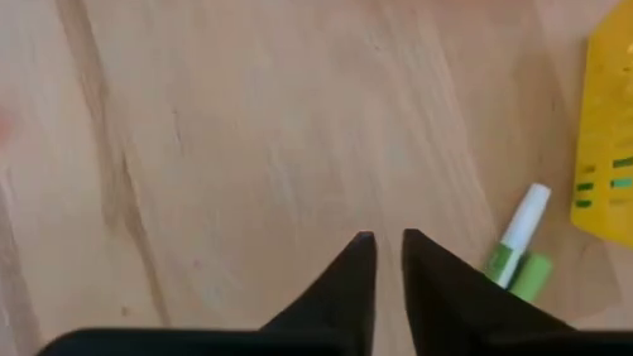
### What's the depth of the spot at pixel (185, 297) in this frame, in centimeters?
16.5 cm.

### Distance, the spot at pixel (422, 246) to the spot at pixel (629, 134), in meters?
0.099 m.

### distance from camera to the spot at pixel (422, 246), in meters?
0.090 m.

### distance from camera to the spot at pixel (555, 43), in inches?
6.8 in.

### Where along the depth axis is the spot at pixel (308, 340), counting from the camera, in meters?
0.034 m.

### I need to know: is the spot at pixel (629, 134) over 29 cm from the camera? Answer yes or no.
No.

